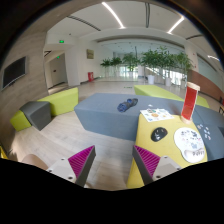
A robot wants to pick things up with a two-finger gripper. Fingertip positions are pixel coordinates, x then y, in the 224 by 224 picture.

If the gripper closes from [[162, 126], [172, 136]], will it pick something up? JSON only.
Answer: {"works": false, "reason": "misses"}

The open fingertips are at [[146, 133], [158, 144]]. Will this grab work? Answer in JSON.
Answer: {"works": false, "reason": "slips"}

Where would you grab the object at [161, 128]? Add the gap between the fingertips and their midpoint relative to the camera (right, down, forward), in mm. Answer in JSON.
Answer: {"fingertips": [[153, 129], [161, 142]], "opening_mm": 89, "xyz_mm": [208, 110, 356]}

